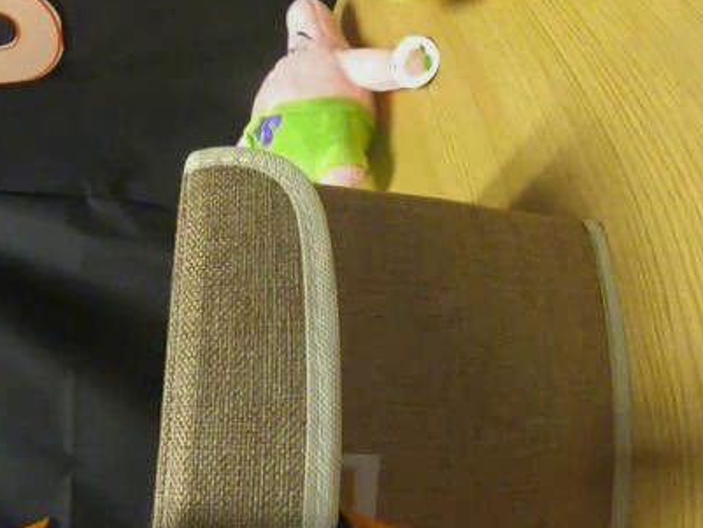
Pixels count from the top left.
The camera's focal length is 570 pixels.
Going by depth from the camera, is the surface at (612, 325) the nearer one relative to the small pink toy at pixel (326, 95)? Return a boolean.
true
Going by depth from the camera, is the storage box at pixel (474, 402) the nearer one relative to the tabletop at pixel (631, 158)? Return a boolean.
true
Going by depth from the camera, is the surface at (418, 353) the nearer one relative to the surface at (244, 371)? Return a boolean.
false
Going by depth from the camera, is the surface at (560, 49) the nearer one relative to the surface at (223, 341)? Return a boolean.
false
